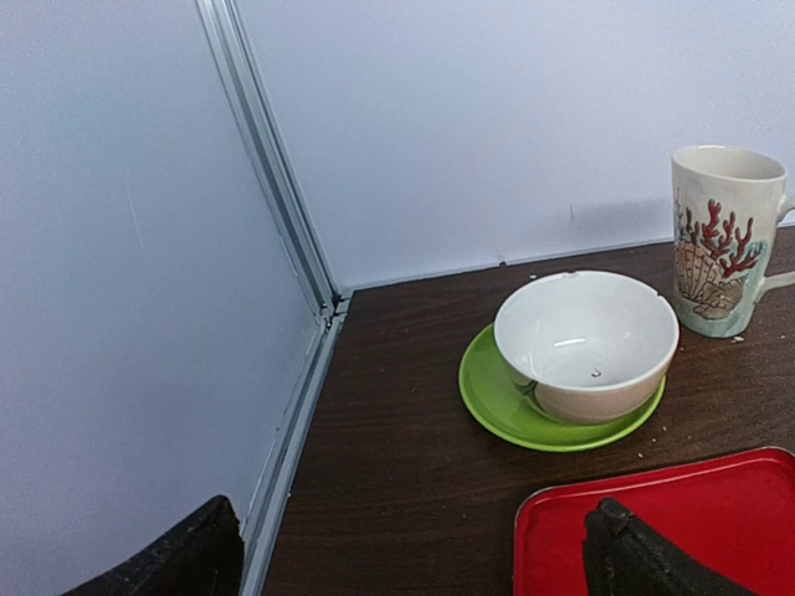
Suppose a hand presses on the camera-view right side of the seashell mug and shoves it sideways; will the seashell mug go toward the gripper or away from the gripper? Toward the gripper
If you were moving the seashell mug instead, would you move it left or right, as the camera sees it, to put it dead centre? Left
